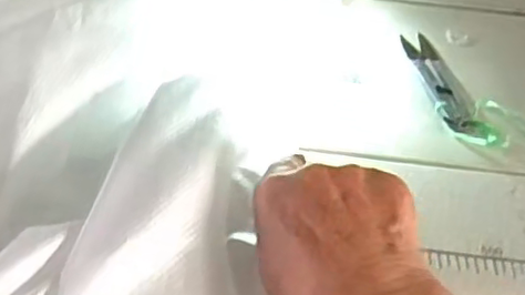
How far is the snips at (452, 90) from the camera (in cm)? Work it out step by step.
Opposite edges: (399, 35), (487, 146)
Actual size ≈ 9.6 cm
Size in the image = sqrt((487 - 399)^2 + (146 - 35)^2) = 142 px
Focal length ≈ 710 px
Distance from the camera = focal length * actual size / size in the image = 710 * 9.6 / 142 = 48.0 cm
